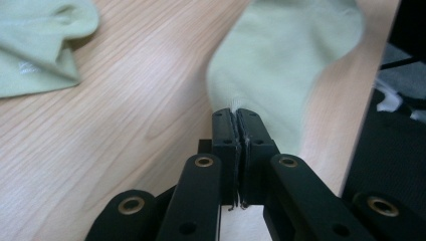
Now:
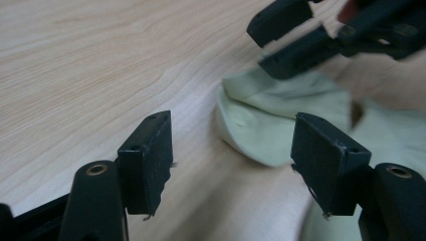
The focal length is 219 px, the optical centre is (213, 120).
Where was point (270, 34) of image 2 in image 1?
moved
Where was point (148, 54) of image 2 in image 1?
out of view
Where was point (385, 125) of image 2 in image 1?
[276, 25]
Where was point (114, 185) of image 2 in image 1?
on the gripper
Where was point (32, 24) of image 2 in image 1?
out of view
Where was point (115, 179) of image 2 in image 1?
on the gripper
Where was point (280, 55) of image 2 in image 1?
moved
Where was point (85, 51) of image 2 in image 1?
out of view
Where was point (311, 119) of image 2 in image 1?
on the gripper
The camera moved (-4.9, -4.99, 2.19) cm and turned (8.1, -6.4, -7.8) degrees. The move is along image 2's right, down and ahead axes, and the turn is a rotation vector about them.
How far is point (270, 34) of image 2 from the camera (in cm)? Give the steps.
Match in image 1: it moved, so can't triangulate
Depth by eye ≈ 15.5 cm
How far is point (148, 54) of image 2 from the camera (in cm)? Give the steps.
Match in image 1: out of view, so can't triangulate
Depth by eye ≈ 17.9 cm
